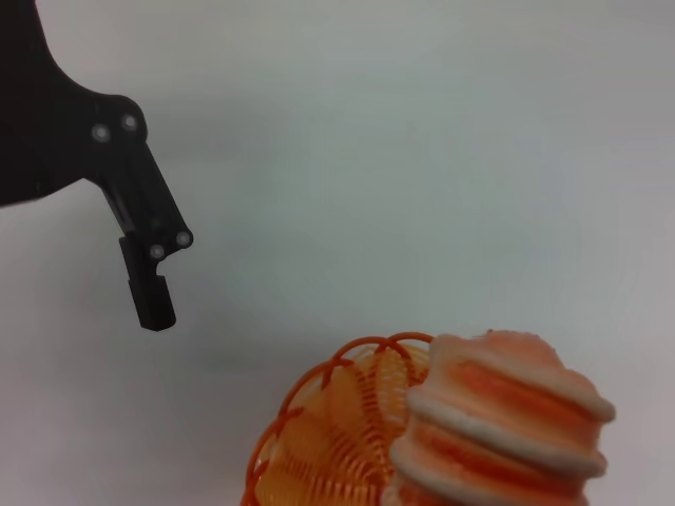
(1) The spot at pixel x=614, y=466 is less than 30 inches from camera, true? Answer yes or no.
Solution: yes
(2) Estimate how far from the lens the spot at pixel x=381, y=270 is. Give it in inches. Digits only.
Solution: 13.2
(3) Work out how far the spot at pixel x=579, y=242 is from the camera's viewpoint. Give it in inches. Digits only.
Solution: 14.5
